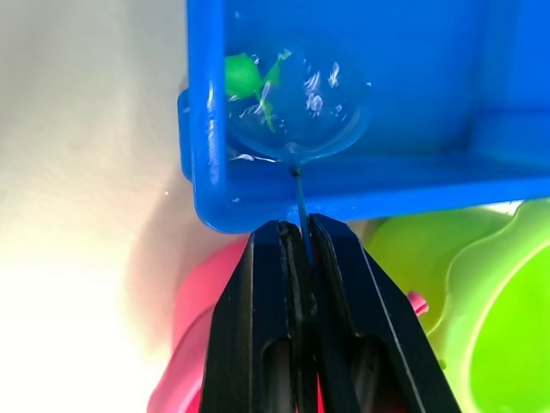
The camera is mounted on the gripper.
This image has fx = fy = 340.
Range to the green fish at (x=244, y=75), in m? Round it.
0.16 metres
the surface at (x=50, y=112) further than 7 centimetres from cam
yes
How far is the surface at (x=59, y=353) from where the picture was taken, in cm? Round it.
18 centimetres
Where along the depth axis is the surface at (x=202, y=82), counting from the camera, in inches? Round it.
4 inches
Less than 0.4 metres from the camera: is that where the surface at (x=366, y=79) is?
yes
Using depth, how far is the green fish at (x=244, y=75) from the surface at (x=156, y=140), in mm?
56 millimetres
